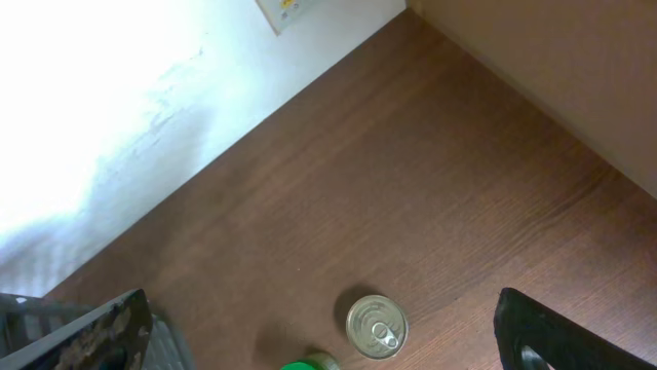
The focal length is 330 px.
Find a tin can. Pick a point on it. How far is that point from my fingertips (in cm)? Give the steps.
Where the fingertips would meet: pixel (324, 306), depth ≈ 9.5 cm
Tin can: pixel (377, 323), depth ≈ 41.2 cm
Ahead = object depth − fingertip depth = 41.2 − 9.5 = 31.7 cm
Right of the fingertips ≈ 6.4 cm
Down from the fingertips ≈ 13.8 cm
Distance = √(ahead² + right² + down²) = √(31.7² + 6.4² + 13.8²) = 35.2 cm
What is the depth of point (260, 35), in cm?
47.1
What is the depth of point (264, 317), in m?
0.488
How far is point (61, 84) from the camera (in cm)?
37.3
